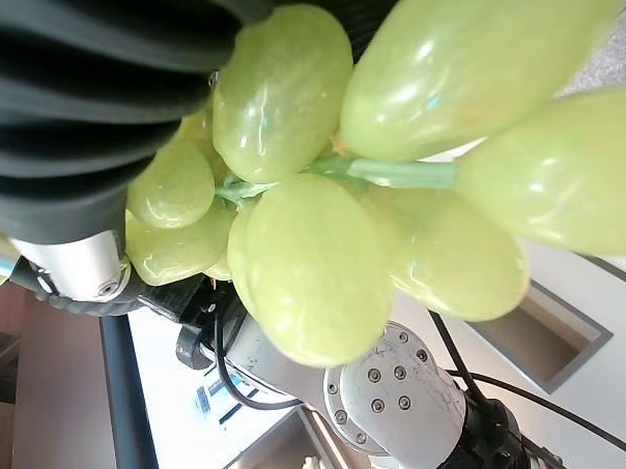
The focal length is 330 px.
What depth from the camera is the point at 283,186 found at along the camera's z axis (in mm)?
73

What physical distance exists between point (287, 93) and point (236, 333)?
0.154m

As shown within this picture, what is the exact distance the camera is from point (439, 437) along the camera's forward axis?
0.551 feet

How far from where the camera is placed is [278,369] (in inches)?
6.82

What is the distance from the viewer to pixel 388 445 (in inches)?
6.27

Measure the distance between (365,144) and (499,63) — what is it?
0.077 ft

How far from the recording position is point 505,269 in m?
0.071

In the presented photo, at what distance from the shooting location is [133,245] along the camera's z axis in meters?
0.105

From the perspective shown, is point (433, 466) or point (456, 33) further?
point (433, 466)

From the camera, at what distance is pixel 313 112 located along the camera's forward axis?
0.066 metres

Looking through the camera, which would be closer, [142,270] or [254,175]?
[254,175]

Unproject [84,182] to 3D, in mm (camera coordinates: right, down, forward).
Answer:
(-42, -9, 59)

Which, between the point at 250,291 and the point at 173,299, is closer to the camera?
the point at 250,291

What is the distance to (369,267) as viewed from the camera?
2.80 inches

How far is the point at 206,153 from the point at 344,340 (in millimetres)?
60

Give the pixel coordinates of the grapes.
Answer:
(311, 259)

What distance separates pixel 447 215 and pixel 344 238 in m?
0.022

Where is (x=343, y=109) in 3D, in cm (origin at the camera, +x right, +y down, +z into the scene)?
(0.6, -2.4, 6.6)
